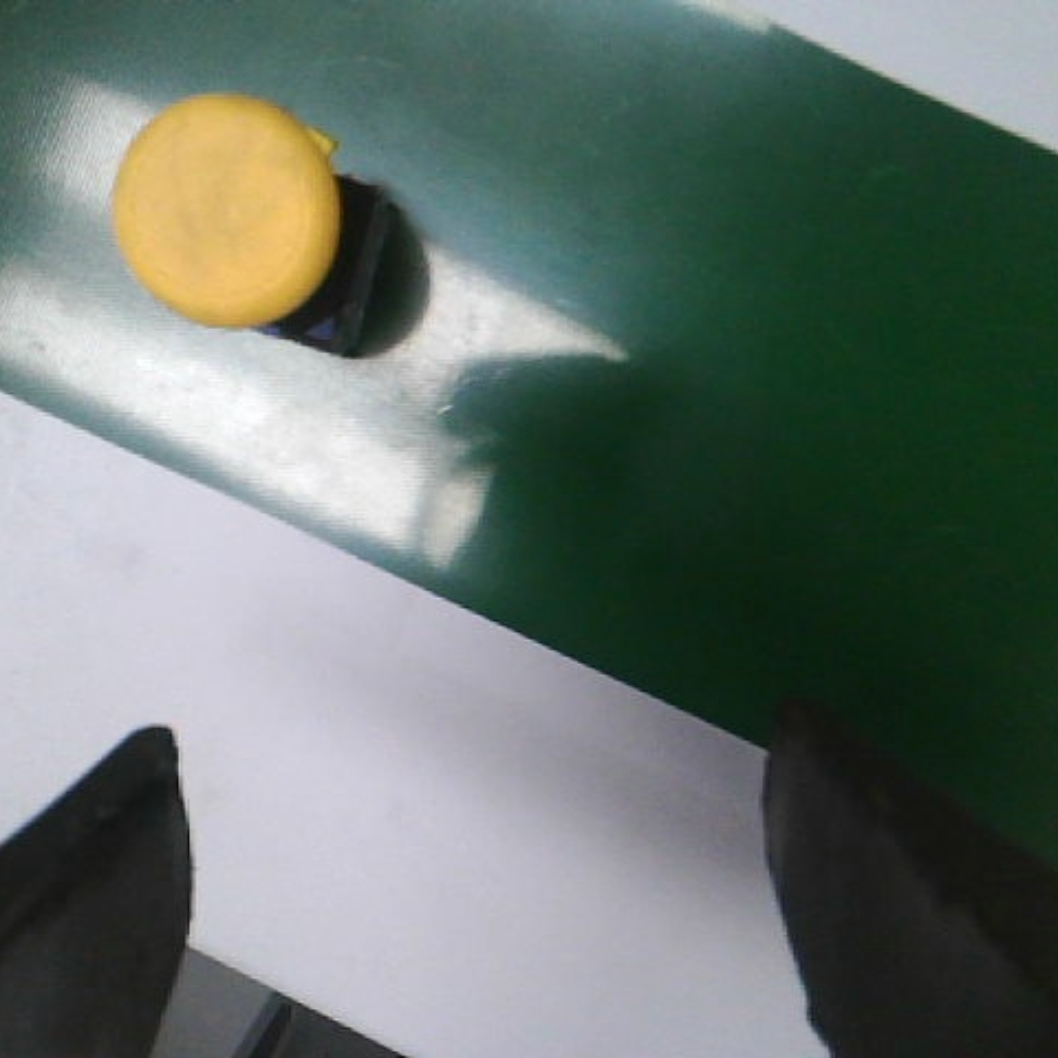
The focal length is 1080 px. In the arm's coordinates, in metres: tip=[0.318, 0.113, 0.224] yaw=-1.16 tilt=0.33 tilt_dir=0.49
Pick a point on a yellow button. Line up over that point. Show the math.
Yellow button: at (223, 186)
Spot straight below the gripper: (503, 620)
Gap right in the picture ≈ -0.041 m
Gap up in the picture ≈ 0.080 m
Picture right, in the arm's axes = (cos(yaw), sin(yaw)) = (cos(-1.16), sin(-1.16)) = (0.399, -0.917)
Picture up, in the arm's axes = (-sin(yaw), cos(yaw)) = (0.917, 0.399)
Move = gap right × picture right + gap up × picture up = -0.041 × (0.399, -0.917) + 0.080 × (0.917, 0.399) = (0.057, 0.070) m
New position = tip + move = (0.318, 0.113) + (0.057, 0.070) = (0.375, 0.183) m
Length of the move = √(0.057² + 0.070²) = 0.090 m
Lined up before moving (within 0.02 m)? 0.090 ≥ 0.02, so no
